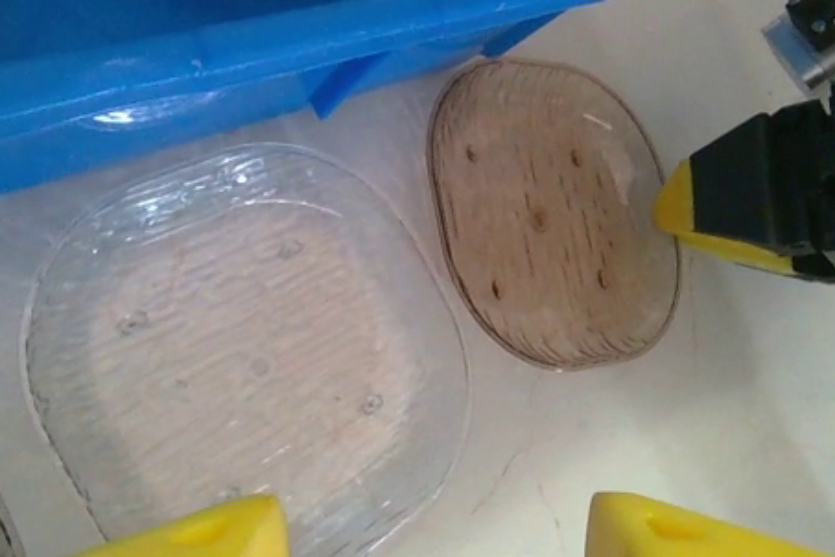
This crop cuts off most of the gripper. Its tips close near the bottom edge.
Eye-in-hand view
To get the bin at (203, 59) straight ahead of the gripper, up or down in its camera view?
up

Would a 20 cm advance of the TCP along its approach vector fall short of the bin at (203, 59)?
no

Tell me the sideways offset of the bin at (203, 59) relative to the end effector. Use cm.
5.4 left

